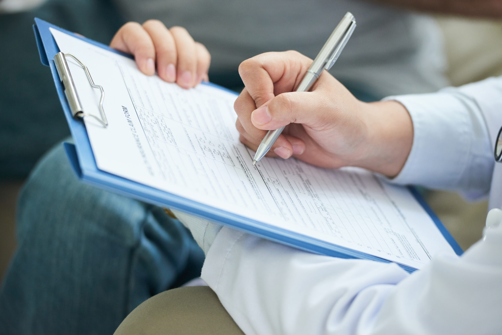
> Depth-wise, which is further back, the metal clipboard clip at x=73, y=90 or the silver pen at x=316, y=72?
The silver pen.
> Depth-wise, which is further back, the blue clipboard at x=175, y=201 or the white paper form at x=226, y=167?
The white paper form.
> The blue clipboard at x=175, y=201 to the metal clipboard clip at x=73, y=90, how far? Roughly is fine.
10 cm.
